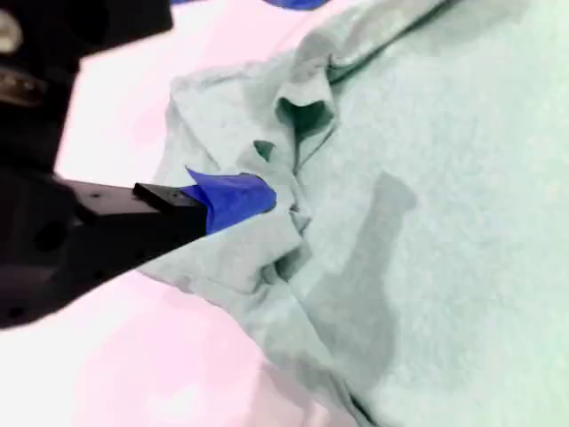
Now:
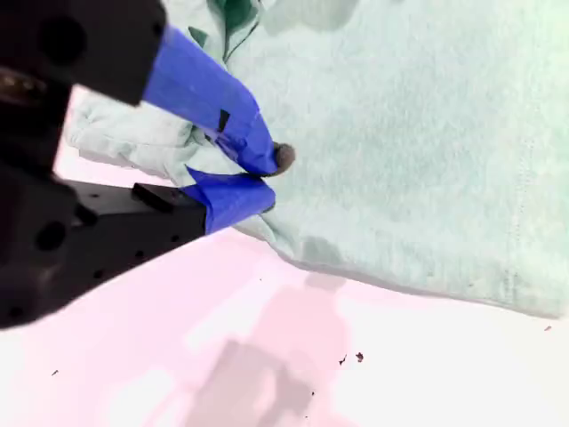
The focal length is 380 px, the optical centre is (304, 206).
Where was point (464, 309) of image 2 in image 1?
out of view
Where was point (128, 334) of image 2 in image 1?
out of view
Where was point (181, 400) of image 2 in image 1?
out of view
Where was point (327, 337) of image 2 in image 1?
out of view
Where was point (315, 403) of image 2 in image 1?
out of view
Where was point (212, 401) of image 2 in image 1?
out of view
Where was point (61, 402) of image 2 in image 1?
out of view
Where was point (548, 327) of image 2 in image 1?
out of view
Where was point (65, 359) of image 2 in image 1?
out of view
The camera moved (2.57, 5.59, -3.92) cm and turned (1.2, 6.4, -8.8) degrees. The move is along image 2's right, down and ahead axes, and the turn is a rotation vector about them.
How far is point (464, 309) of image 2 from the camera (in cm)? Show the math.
In image 1: out of view, so can't triangulate
Estimated depth ≈ 12.2 cm
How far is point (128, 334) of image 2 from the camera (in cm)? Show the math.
In image 1: out of view, so can't triangulate
Estimated depth ≈ 18.2 cm
